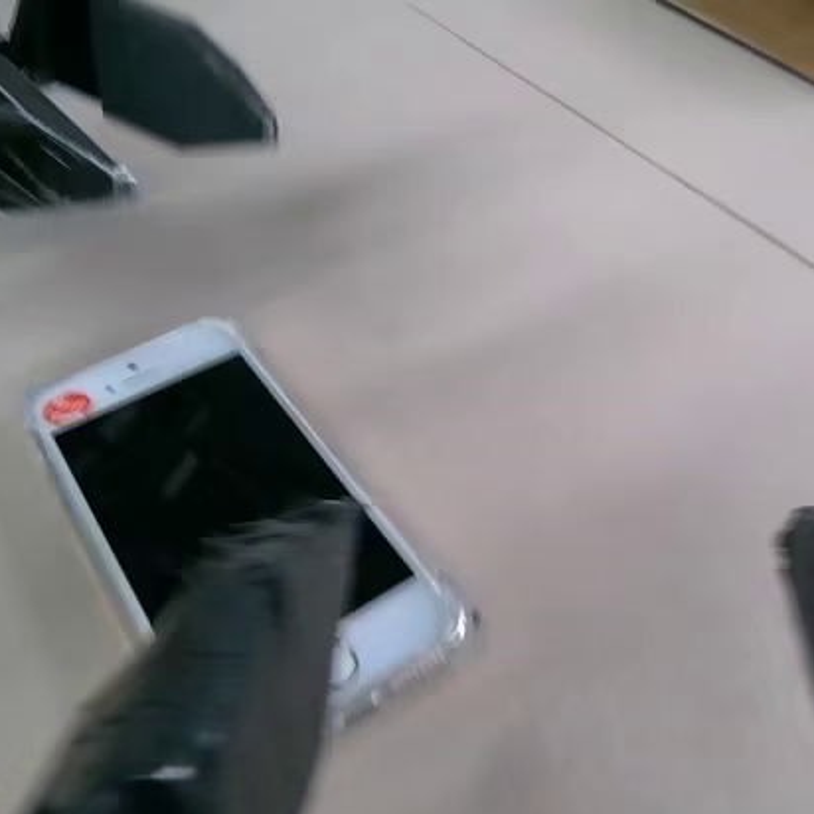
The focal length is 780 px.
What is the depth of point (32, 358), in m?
0.214
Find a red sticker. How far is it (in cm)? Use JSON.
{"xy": [70, 406], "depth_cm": 18.8}
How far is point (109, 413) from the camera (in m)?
0.188
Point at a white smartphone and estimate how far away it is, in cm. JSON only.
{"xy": [162, 406], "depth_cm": 19.0}
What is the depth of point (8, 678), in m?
0.154
